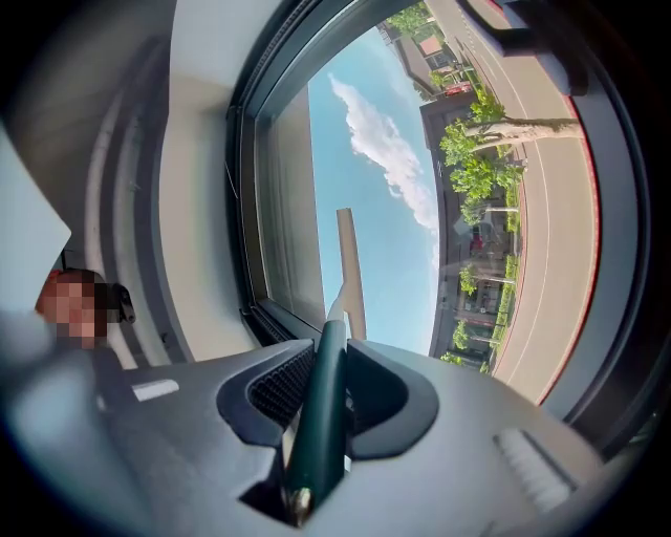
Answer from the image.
Prompt: Say the depth of pixel [208, 262]. In m, please. Leave out the unit.
Response: 0.478

Prompt: For this image, determine the depth of pixel [232, 208]. In m, please. Leave out the unit.
Response: 0.454

Prompt: Can you estimate how far pixel [243, 254] is from pixel [232, 208]? In m, please. Leave out the unit.
Response: 0.163

Prompt: depth from camera for pixel [235, 317]
In m, please. Leave out the unit.
Response: 0.549

